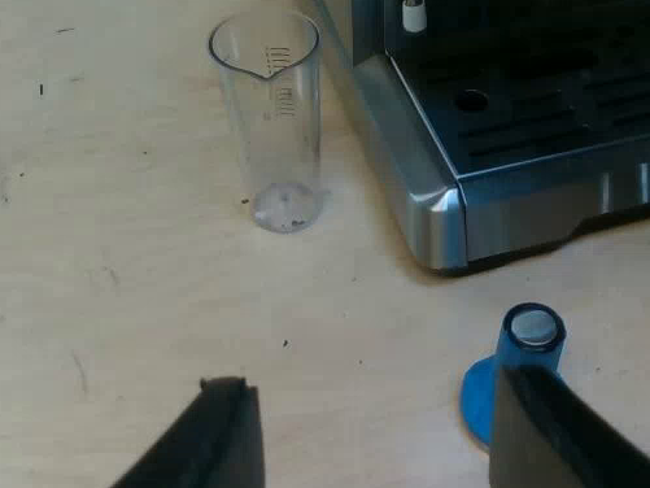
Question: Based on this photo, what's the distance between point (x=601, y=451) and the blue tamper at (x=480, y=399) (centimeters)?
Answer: 27.8

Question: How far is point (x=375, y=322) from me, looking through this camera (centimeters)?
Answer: 39.8

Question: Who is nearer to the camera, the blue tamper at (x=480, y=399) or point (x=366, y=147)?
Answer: blue tamper at (x=480, y=399)

